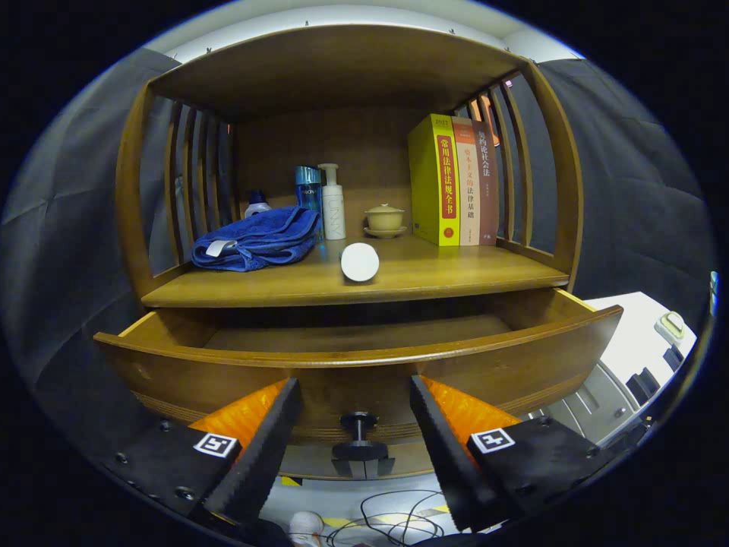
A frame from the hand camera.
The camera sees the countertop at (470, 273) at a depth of 27.2 cm.
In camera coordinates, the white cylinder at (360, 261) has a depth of 24.4 cm.
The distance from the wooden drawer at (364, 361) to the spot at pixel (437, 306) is 33.7 cm.
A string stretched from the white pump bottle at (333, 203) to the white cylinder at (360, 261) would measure 31.6 cm.
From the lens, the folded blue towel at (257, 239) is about 32.9 cm away.
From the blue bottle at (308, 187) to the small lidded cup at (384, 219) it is 17.3 cm.
